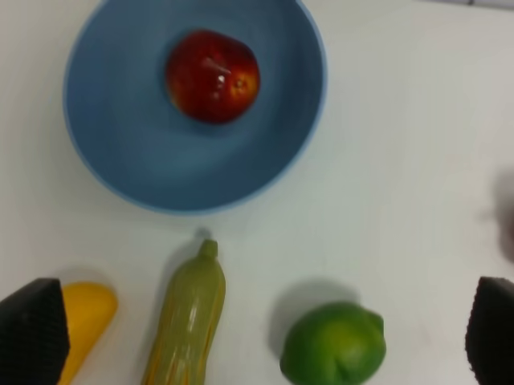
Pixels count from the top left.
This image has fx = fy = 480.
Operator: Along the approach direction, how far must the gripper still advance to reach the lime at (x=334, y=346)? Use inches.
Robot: 7.1 in ahead.
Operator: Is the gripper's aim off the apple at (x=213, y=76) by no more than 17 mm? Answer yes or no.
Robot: no
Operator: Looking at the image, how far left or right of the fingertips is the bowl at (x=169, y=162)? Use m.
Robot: Around 0.080 m left.
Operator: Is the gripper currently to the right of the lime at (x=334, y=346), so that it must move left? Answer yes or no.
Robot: no
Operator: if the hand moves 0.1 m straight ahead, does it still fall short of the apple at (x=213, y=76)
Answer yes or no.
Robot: yes
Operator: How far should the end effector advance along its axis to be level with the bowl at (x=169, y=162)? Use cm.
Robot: Approx. 31.1 cm.
